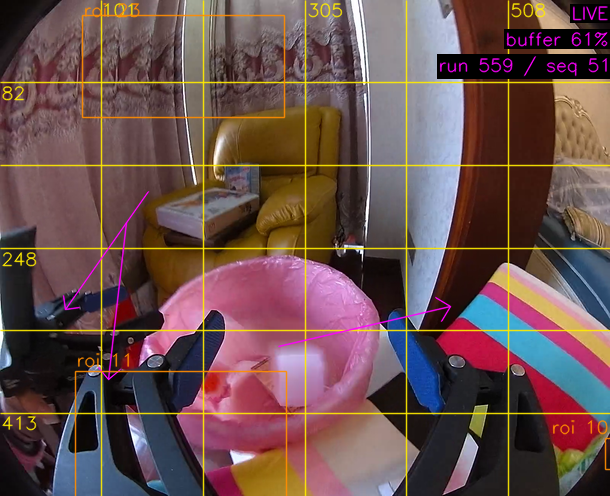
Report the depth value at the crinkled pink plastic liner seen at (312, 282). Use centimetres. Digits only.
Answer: 31
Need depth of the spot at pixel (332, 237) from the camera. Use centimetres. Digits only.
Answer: 132
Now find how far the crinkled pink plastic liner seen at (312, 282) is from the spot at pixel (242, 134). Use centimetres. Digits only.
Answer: 124
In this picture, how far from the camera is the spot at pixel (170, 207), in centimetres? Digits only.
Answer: 86
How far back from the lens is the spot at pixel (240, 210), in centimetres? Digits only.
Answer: 97
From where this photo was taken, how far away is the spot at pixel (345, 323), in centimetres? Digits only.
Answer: 27
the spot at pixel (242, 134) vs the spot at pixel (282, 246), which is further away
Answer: spot at pixel (242, 134)
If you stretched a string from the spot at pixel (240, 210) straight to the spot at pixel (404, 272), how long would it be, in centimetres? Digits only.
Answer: 95
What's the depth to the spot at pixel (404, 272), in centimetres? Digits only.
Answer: 128
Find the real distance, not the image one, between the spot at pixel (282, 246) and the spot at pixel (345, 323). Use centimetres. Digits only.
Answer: 54
